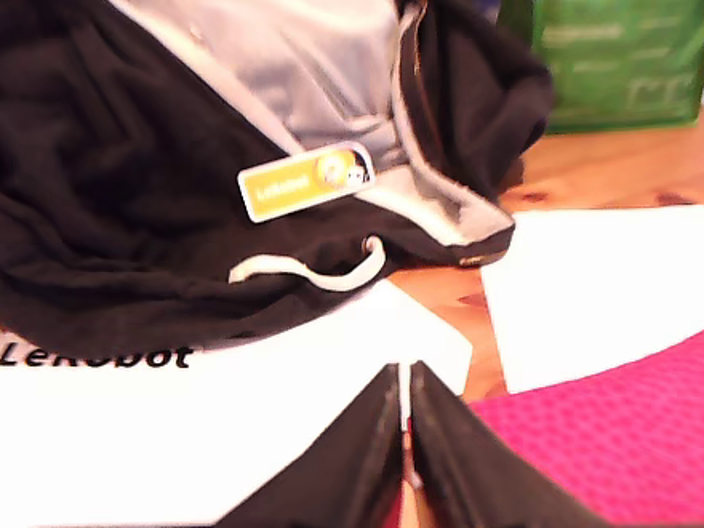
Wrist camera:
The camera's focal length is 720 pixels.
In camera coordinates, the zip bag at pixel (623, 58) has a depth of 60 cm.
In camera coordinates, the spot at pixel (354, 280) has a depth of 45 cm.
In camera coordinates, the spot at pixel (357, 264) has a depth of 47 cm.
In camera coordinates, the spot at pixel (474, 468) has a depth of 9 cm.
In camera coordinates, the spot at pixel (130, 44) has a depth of 46 cm.
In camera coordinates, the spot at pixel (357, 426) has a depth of 11 cm.
